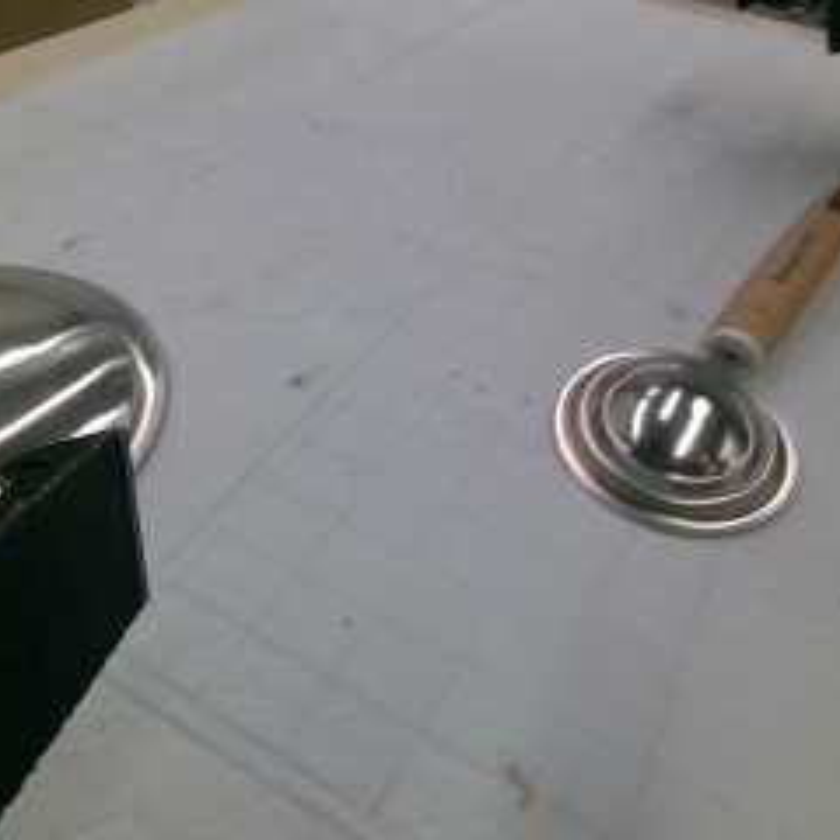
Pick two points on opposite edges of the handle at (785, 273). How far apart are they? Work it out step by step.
Real size ≈ 2.1 cm
Edges: (764, 258), (812, 292)
Size in the image = √((812 − 764)² + (292 − 258)²) = 59 px
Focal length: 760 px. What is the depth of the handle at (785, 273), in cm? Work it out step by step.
Depth = focal length × real size ÷ size in the image = 760 × 2.1 ÷ 59 = 27.1 cm
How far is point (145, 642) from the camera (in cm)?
18.0
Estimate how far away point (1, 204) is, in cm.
30.8
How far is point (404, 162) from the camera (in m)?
0.359
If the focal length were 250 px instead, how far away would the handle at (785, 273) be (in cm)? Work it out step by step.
Depth = focal length × real size ÷ size in the image = 250 × 2.1 ÷ 59 = 8.9 cm
